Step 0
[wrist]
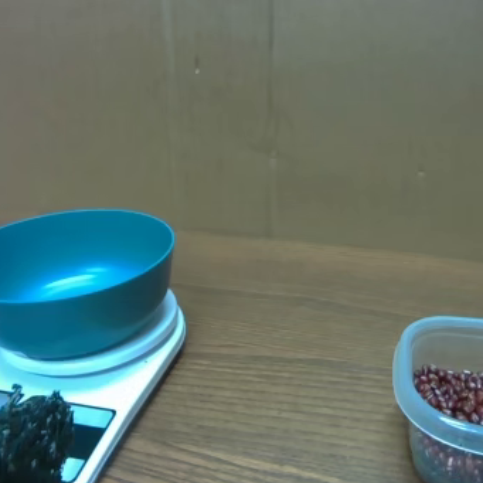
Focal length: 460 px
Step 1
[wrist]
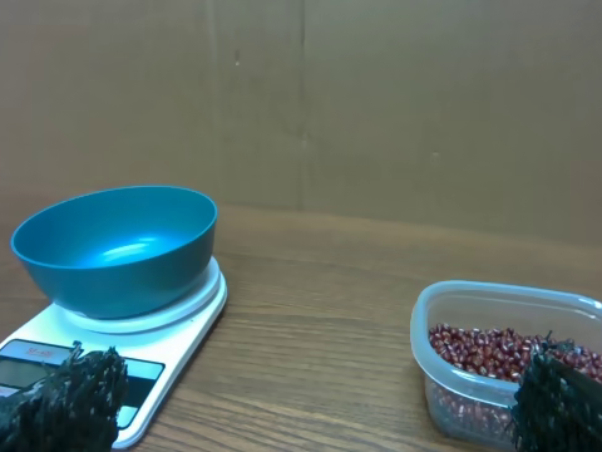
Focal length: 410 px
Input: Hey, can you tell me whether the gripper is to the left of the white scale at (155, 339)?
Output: No
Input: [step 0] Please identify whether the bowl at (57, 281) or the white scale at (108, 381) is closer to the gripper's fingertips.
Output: The white scale
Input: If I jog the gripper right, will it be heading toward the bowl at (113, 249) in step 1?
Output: No
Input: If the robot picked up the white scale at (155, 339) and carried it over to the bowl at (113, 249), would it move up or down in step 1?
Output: Up
